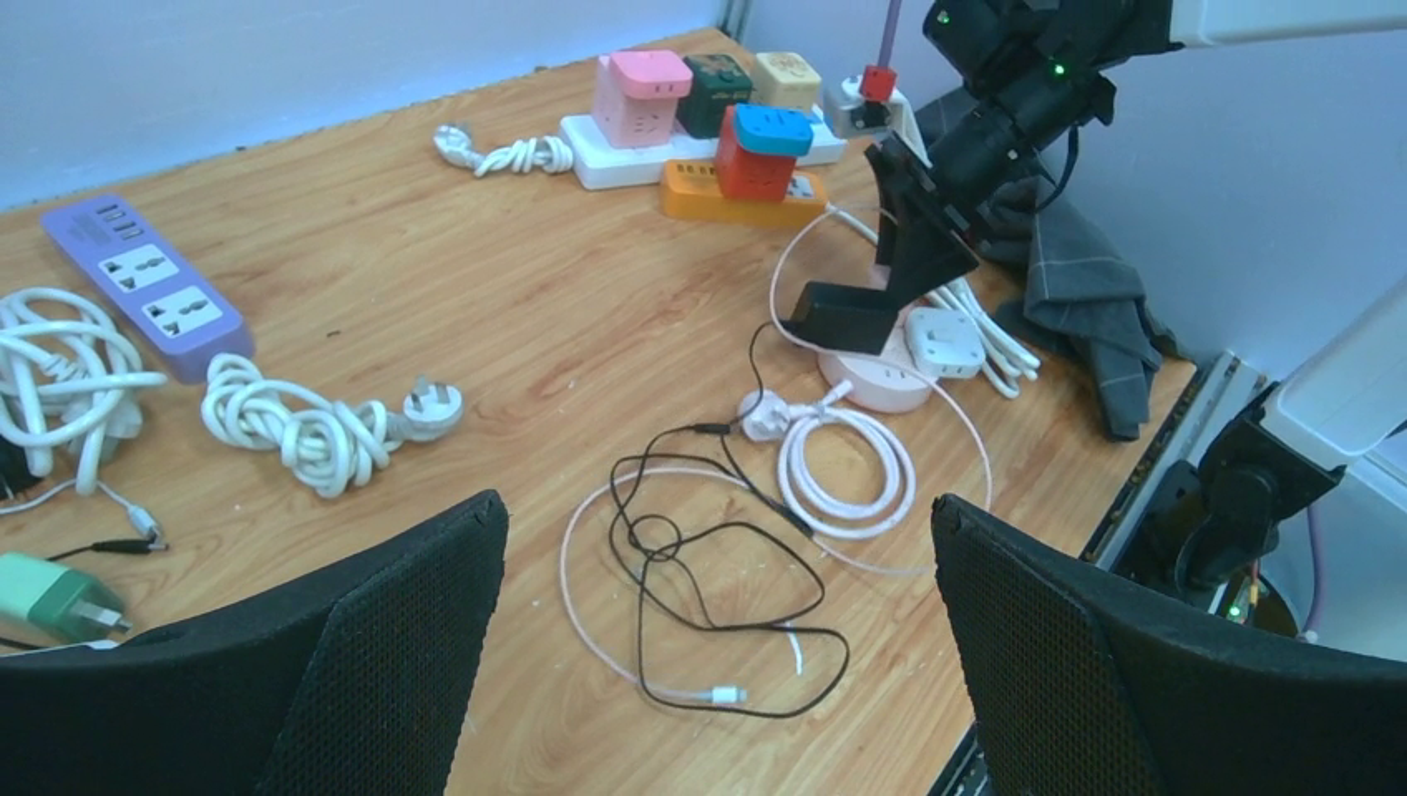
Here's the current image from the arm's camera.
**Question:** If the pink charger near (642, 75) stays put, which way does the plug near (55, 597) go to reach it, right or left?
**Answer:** right

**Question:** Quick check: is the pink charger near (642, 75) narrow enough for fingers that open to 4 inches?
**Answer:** yep

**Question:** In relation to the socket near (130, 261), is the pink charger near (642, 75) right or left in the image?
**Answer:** right

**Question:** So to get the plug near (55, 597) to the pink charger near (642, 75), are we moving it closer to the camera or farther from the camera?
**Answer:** farther

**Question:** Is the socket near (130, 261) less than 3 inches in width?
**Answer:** yep

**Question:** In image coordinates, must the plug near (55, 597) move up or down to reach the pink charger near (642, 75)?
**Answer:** up

